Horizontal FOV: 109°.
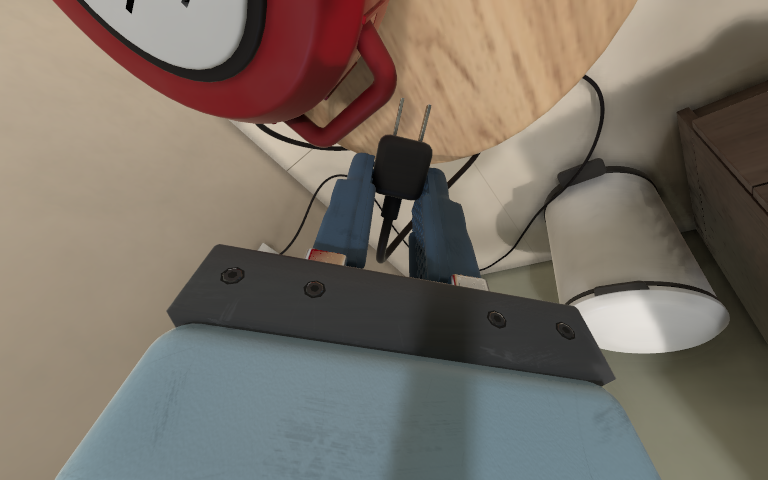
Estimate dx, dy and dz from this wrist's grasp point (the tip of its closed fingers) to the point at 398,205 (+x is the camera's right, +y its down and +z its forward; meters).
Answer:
(0.002, 0.013, -0.009)

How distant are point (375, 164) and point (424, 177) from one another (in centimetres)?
2.4

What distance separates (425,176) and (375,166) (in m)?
0.02

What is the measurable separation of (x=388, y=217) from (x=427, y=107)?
0.178 feet

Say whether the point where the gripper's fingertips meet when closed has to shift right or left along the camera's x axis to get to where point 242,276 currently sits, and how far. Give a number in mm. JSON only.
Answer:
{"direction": "left", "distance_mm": 37}

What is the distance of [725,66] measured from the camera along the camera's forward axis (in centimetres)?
50.1

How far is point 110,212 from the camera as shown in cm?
59.4

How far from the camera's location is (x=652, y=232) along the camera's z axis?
1.781 feet

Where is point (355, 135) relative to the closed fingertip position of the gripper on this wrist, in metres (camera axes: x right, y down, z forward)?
(-0.034, -0.074, 0.127)

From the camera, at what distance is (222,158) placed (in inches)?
31.81

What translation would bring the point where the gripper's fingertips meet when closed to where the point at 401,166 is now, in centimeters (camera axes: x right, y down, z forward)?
(0.2, -0.3, -2.3)

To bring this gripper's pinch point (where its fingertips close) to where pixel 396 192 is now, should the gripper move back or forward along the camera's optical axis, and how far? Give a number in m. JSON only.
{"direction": "back", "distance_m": 0.018}

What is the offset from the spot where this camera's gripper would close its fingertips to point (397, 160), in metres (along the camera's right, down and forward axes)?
(0.000, -0.006, -0.024)

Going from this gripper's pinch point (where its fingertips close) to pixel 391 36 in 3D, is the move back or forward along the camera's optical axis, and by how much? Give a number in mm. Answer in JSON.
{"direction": "forward", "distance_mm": 58}

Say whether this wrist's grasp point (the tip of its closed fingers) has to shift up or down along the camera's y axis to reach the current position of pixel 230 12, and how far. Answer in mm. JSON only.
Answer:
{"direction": "up", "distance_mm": 69}

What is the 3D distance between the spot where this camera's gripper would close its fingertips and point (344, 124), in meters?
0.07

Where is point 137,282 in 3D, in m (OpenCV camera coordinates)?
(-0.528, 0.091, 0.594)

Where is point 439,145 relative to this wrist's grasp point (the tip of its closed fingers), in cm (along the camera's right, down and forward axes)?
(4.7, -5.9, 11.3)

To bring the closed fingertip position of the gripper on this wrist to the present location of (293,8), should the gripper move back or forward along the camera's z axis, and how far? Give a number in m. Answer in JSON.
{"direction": "back", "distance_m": 0.031}

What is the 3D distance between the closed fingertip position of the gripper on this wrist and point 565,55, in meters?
0.16
